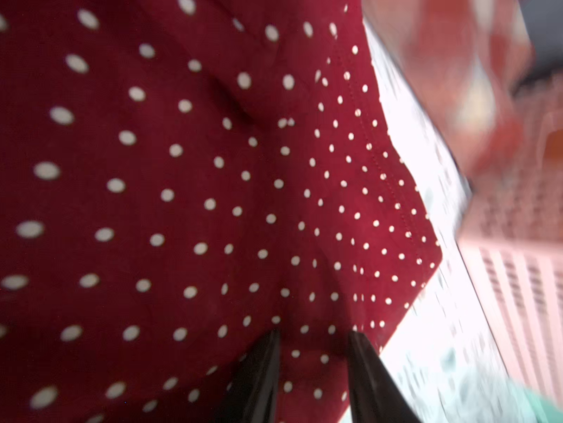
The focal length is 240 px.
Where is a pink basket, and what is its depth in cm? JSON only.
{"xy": [529, 237], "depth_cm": 18.2}
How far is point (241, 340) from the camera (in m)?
0.087
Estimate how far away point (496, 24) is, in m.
0.232
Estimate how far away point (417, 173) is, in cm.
16.9
